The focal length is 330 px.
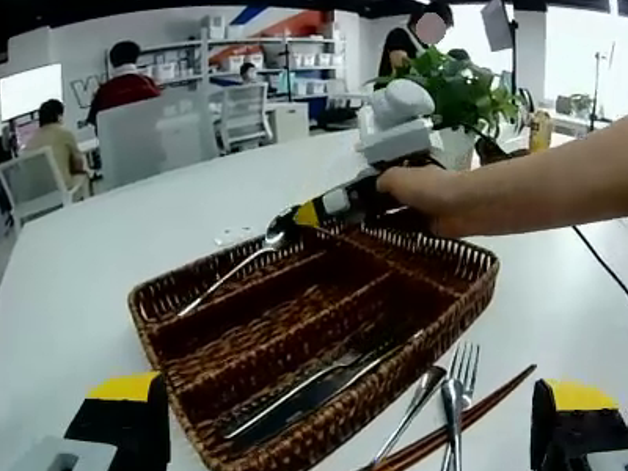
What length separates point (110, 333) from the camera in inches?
13.26

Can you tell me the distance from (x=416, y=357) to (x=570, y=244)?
37.9 cm

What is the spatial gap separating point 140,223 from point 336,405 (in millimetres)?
582

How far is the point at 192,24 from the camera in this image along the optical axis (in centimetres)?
360.8

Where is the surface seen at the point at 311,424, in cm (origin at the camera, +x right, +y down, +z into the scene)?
(-0.5, 12.0, 18.8)

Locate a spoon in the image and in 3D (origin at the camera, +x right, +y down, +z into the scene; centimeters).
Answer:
[245,259], at (-8.6, 3.1, 41.4)

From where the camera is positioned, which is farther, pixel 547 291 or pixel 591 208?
pixel 547 291

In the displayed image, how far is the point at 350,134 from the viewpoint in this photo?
1302 mm

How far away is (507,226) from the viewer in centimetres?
23.7

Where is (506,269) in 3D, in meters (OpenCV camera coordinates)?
(0.256, 0.049, 0.393)

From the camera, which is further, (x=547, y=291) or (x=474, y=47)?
(x=474, y=47)

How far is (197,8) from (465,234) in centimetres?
480.4

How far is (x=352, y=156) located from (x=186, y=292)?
0.723 metres

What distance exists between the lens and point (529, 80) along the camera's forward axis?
3235 mm

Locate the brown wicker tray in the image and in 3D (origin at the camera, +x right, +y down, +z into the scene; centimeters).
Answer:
(305,332), at (-0.9, 8.5, 28.5)

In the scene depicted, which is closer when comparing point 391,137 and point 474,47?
point 391,137

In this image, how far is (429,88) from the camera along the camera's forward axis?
2.259 ft

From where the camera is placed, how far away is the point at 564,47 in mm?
2704

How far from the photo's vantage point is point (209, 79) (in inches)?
149.06
